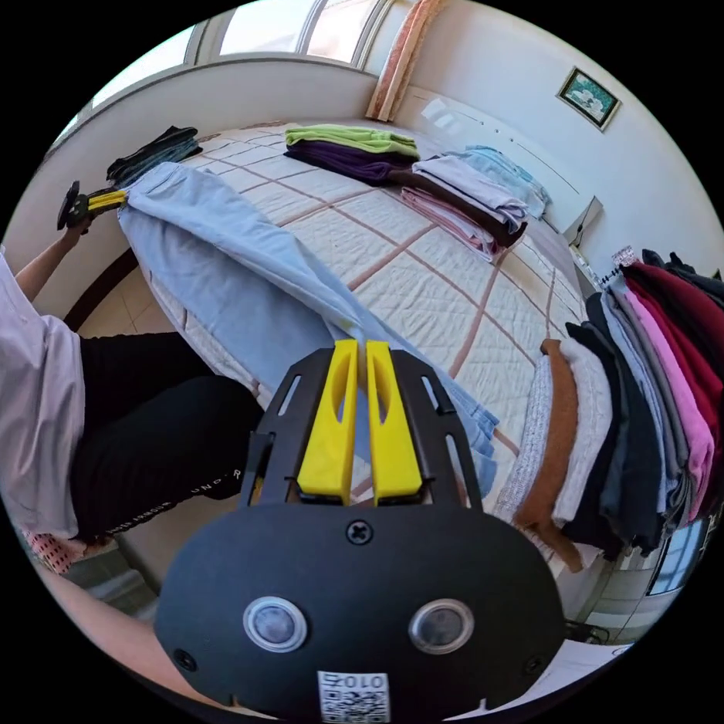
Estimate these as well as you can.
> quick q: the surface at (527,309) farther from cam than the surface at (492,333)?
Yes
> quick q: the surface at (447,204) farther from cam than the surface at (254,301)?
Yes
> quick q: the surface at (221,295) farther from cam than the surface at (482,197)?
No
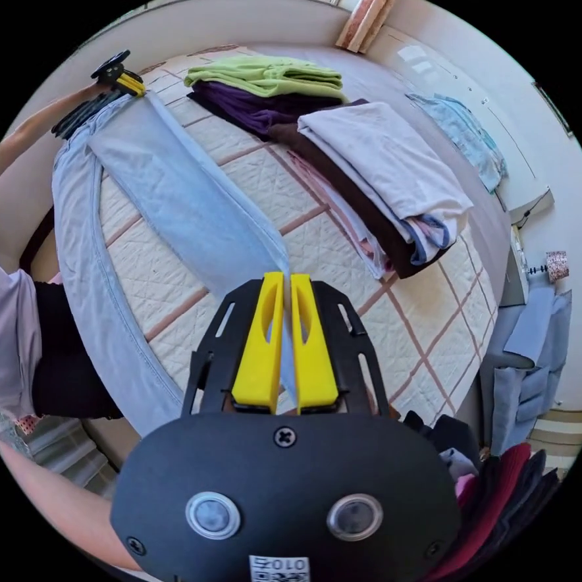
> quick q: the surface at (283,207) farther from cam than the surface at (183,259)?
Yes
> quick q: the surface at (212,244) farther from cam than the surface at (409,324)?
No
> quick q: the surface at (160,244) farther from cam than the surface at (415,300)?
No
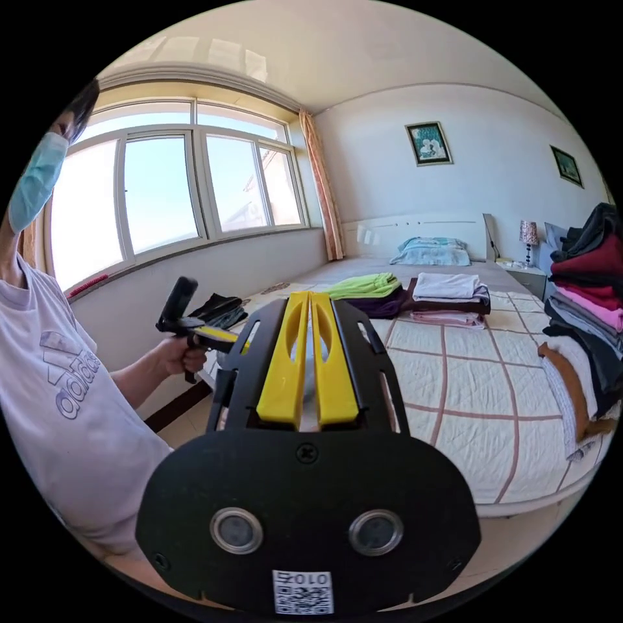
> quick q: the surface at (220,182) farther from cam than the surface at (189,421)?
Yes
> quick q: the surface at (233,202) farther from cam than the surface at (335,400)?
Yes
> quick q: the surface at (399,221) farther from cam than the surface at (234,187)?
Yes
